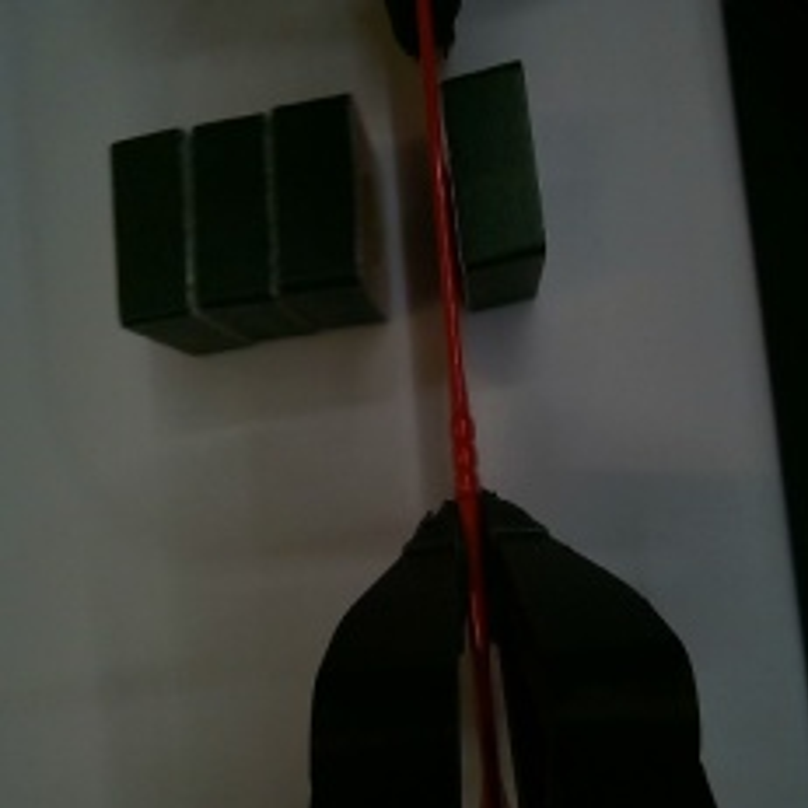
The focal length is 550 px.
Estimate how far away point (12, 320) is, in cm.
16.1
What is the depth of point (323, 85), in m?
0.15
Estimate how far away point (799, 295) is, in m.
0.14
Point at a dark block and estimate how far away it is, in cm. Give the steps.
Location: (487, 113)
Endpoints: (457, 191), (537, 181)
Size in pixels = √((537 − 457)² + (191 − 181)²) = 81 px
Physical size ≈ 1.8 cm
Distance from the camera = focal length × physical size ÷ size in pixels = 550 × 1.8 ÷ 81 = 12.2 cm
